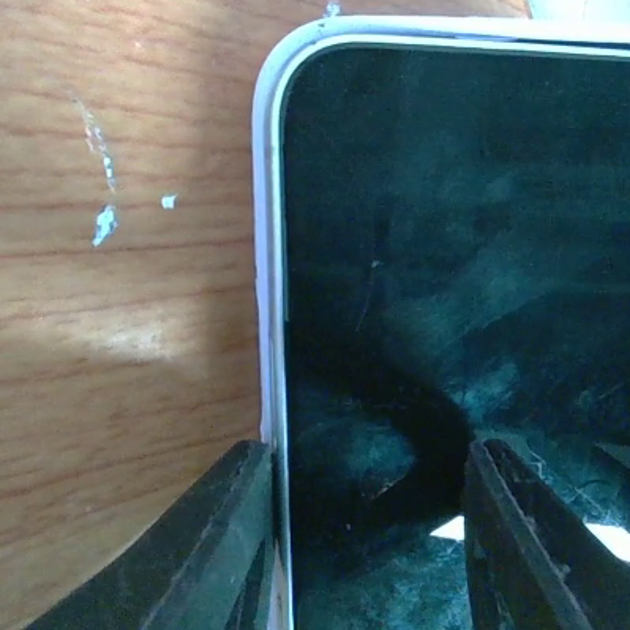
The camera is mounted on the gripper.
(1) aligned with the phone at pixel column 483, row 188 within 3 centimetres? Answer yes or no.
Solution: no
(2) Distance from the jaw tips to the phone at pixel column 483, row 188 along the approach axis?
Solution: 0.02 metres
